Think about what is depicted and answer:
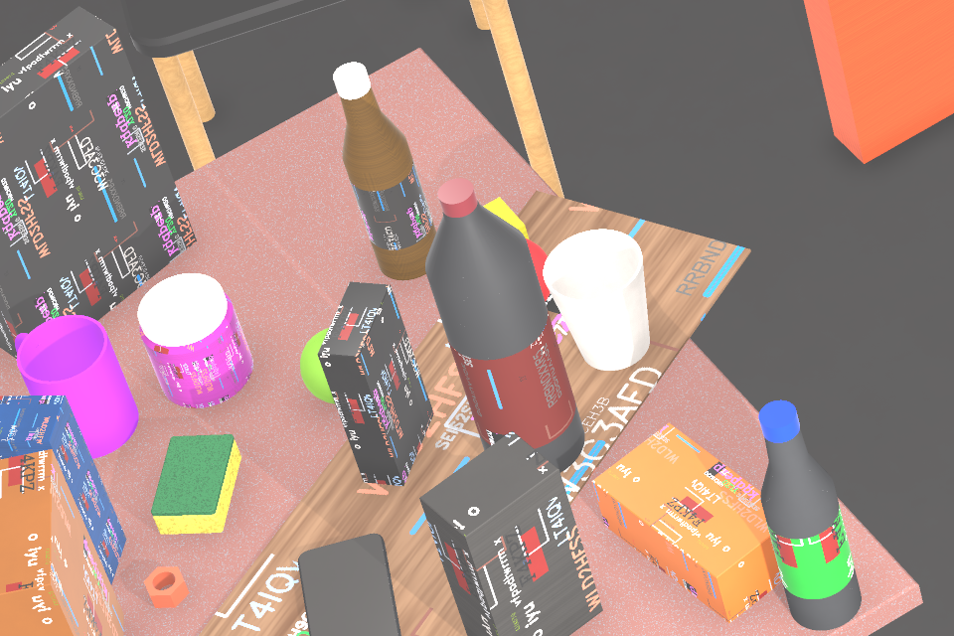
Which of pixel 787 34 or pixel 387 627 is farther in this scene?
pixel 787 34

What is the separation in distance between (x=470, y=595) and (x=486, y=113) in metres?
1.902

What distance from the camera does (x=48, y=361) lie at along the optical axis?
12.571 ft

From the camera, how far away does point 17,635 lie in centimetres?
346.0

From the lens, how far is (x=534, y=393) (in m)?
3.606

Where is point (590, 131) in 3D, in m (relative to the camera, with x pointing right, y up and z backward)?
(0.140, 0.230, -5.264)

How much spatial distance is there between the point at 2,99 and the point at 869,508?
53.21 inches

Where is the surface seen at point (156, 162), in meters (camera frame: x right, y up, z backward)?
(-0.293, 0.142, -3.908)

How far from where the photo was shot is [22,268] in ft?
12.627

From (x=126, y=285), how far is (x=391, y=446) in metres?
0.399

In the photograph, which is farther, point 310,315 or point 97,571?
point 310,315

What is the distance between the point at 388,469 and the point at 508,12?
1.340 m

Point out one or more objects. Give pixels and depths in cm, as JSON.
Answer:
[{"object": "cup", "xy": [601, 296], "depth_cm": 377.0}, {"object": "mug", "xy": [80, 377], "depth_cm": 375.2}]

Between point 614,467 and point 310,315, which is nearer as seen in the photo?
point 614,467

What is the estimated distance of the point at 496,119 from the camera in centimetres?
531.8

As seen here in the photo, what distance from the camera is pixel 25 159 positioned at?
3.793m

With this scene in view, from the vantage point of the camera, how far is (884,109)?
5075 millimetres

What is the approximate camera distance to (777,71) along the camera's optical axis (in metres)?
5.265
